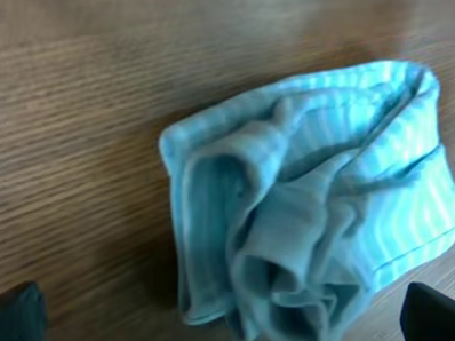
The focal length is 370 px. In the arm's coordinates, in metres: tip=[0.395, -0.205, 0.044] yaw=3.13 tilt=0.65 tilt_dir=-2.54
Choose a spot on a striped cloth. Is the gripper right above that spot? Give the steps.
Striped cloth: at (320, 204)
Going straight down, the gripper lands at: (143, 241)
Error right in the picture: about 0.057 m
Error up in the picture: about 0.017 m
Picture right, in the arm's axes = (cos(yaw), sin(yaw)) = (cos(3.13), sin(3.13)) = (-1.000, 0.012)
Picture up, in the arm's axes = (-sin(yaw), cos(yaw)) = (-0.012, -1.000)
Move = error right * picture right + error up * picture up = 0.057 * (-1.000, 0.012) + 0.017 * (-0.012, -1.000) = (-0.057, -0.016) m
Target = tip + move = (0.395, -0.205) + (-0.057, -0.016) = (0.338, -0.221) m
Length of the move = sqrt((-0.057)^2 + (-0.016)^2) = 0.059 m
Lined up (within 0.02 m)? 0.059 >= 0.02, so no
